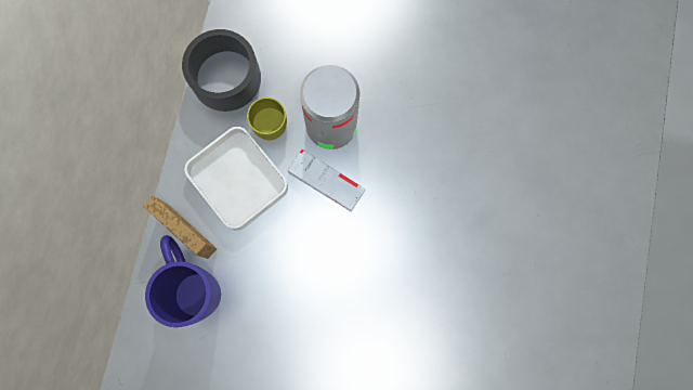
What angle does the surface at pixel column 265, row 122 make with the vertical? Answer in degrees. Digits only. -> 90
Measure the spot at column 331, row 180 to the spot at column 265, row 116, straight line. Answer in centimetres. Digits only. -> 12.3
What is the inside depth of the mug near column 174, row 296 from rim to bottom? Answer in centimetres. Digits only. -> 8.3
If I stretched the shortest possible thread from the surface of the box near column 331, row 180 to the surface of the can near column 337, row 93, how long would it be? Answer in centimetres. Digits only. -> 1.7
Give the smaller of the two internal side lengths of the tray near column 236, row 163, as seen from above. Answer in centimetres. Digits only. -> 8.8
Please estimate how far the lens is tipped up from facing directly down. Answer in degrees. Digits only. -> 11
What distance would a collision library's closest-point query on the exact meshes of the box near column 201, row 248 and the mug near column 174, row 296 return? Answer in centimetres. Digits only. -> 0.5
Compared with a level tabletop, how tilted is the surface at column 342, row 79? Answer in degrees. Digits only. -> 1
